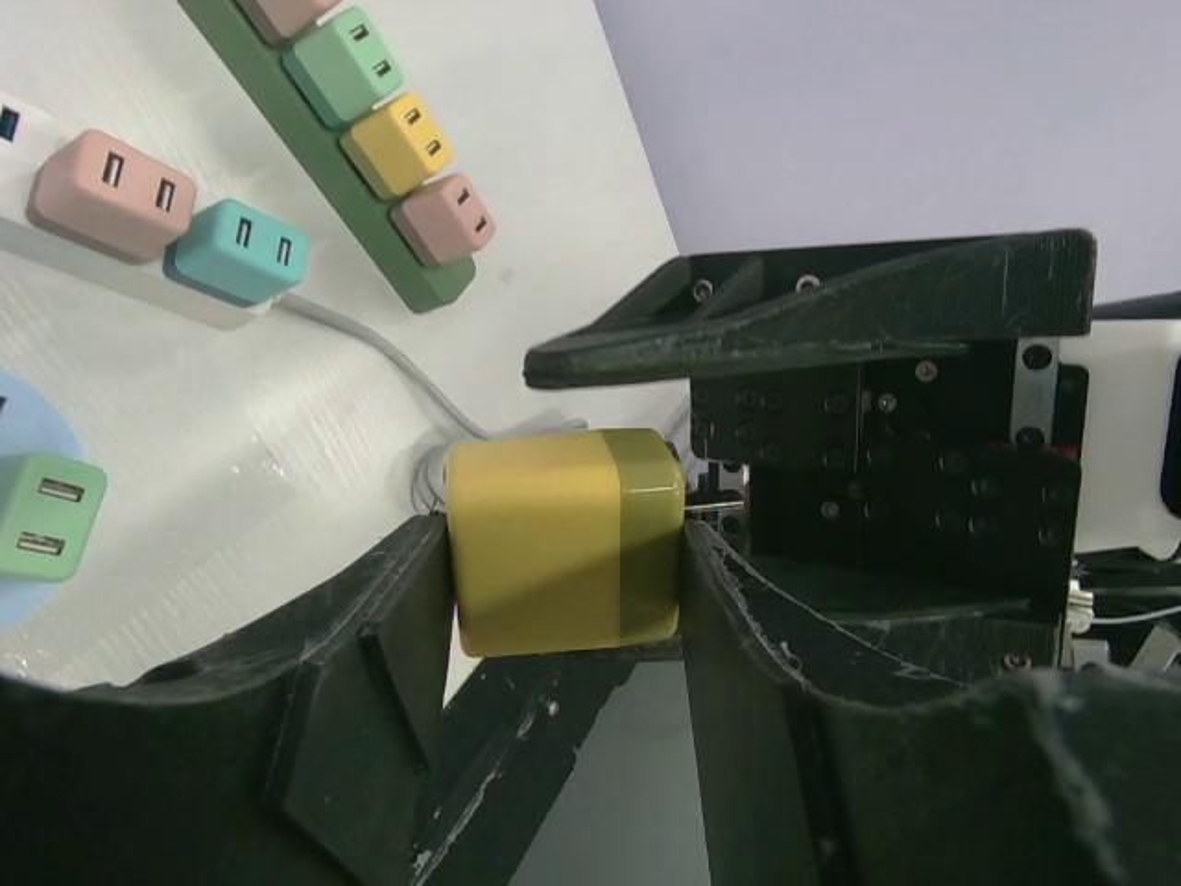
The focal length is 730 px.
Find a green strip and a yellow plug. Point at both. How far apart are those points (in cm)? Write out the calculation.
Green strip: pixel (650, 515), depth ≈ 13.4 cm
Yellow plug: pixel (563, 525), depth ≈ 13.3 cm
Gap across the image ≈ 1.6 cm
Depth gap = 13.4 − 13.3 = 0.1 cm
Straight-line distance = √(gap across the image² + depth gap²) = √(1.6² + 0.1²) = 1.6 cm
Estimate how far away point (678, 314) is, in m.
0.193
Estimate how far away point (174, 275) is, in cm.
30.5
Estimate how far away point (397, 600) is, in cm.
9.6
